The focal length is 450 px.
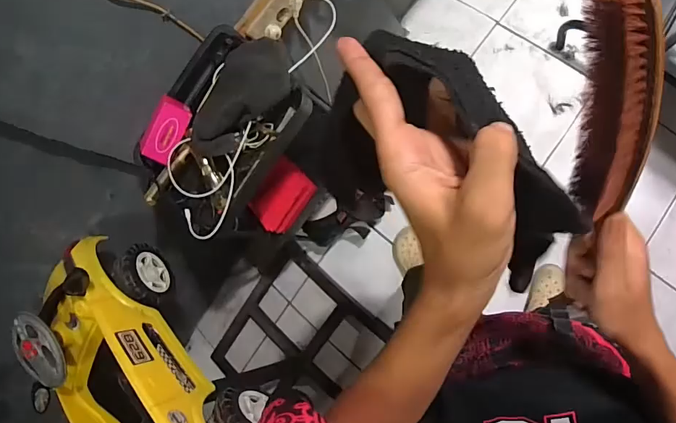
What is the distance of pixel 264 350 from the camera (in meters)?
1.512

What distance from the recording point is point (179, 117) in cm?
86.8

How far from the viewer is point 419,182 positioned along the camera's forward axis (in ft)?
0.688

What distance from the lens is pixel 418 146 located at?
0.216m

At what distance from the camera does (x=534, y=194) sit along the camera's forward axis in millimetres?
225

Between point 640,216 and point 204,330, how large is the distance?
1.572 m

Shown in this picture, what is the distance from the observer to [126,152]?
3.211 feet

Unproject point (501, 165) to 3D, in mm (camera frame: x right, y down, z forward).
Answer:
(69, -19, 178)

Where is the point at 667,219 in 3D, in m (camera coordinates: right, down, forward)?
(0.912, 0.052, 1.002)

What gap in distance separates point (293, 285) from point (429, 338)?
130.8cm

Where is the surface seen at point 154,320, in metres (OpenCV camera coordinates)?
(-0.381, 0.227, 0.834)

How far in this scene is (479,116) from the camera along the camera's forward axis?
20.9 centimetres

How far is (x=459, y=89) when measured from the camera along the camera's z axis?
20.9 cm

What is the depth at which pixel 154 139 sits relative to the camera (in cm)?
86.8

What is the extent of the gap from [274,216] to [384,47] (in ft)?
3.090
